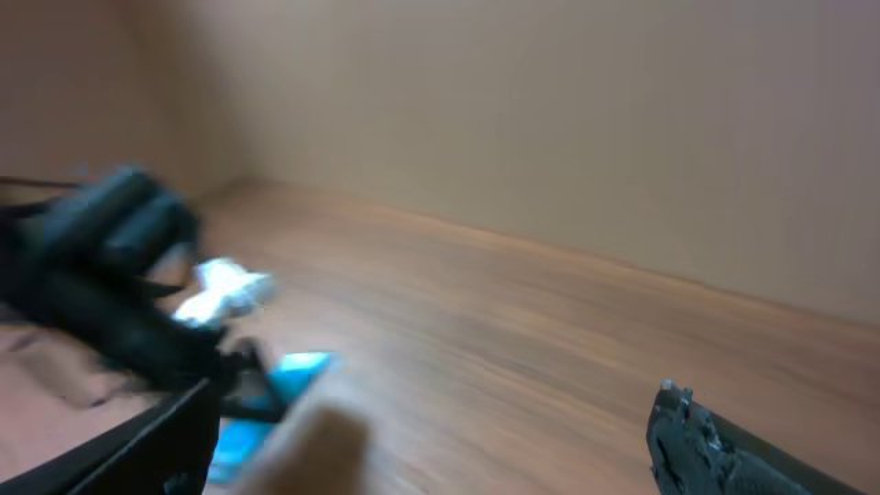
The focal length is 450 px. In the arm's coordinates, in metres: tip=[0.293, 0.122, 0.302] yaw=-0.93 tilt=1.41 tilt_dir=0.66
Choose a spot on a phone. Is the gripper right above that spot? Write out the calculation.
Phone: at (299, 369)
Spot straight below the gripper: below the image
Gap right in the image ≈ -0.148 m
Gap up in the image ≈ 0.203 m
Image right, in the arm's axes = (cos(yaw), sin(yaw)) = (cos(-0.93), sin(-0.93)) = (0.598, -0.802)
Image up, in the arm's axes = (-sin(yaw), cos(yaw)) = (0.802, 0.598)
Move = gap right × image right + gap up × image up = -0.148 × (0.598, -0.802) + 0.203 × (0.802, 0.598) = (0.074, 0.240) m
Target = tip + move = (0.293, 0.122) + (0.074, 0.240) = (0.367, 0.362) m
Distance to move = √(0.074² + 0.240²) = 0.251 m
Lined up (within 0.02 m)? 0.251 ≥ 0.02, so no
